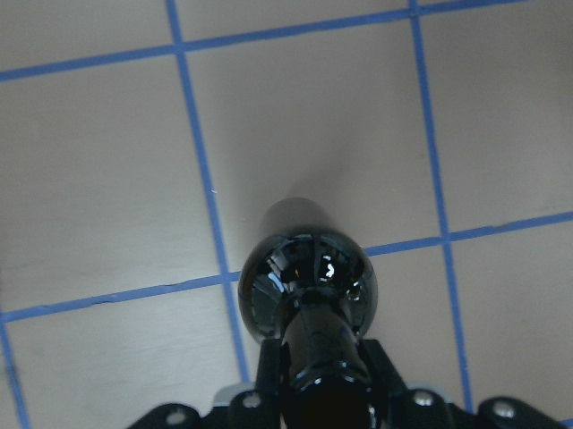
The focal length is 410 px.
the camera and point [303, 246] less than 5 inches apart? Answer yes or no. No
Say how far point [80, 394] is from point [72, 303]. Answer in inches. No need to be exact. That's roughly 4 inches.
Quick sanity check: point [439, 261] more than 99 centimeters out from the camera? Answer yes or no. No
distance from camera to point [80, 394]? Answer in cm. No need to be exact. I'd estimate 44 centimeters.
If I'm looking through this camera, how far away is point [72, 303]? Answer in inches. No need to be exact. Somewhere near 17 inches.
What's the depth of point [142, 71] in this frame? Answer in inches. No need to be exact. Roughly 17 inches from the viewpoint.
